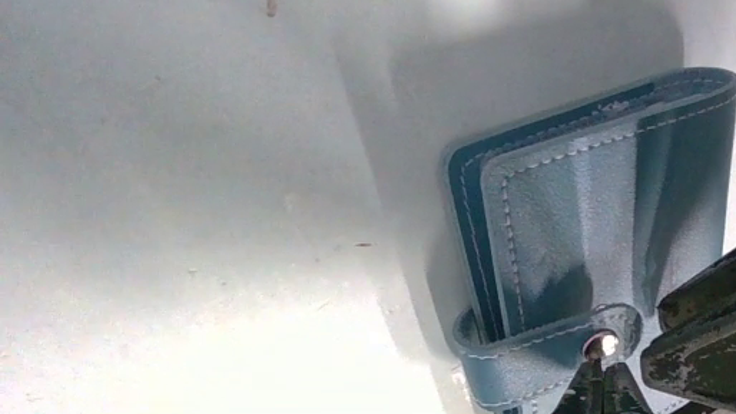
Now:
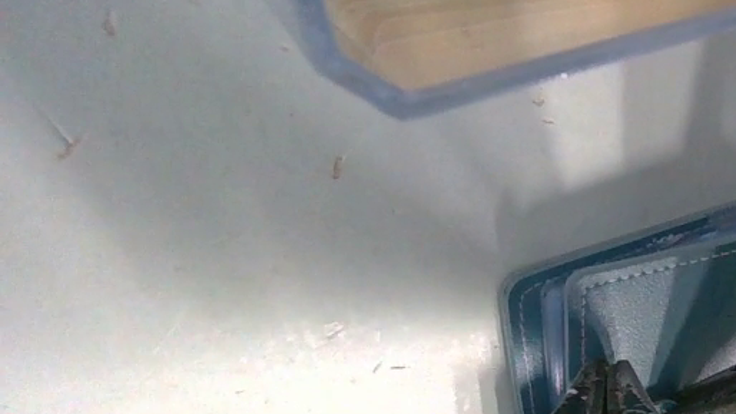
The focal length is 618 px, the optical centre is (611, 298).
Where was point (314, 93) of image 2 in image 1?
out of view
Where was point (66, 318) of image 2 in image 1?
out of view
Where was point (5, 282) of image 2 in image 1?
out of view
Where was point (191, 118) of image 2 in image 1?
out of view
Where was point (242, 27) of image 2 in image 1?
out of view
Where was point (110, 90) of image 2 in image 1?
out of view
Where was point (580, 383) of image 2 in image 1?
on the gripper
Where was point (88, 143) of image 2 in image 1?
out of view
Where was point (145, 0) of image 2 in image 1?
out of view
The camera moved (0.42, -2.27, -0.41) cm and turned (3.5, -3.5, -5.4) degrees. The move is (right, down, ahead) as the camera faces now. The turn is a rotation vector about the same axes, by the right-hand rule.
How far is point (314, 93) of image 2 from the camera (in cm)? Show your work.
In image 1: out of view, so can't triangulate
Estimated depth ≈ 9.9 cm
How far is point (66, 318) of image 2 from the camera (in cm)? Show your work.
In image 1: out of view, so can't triangulate
Estimated depth ≈ 9.6 cm
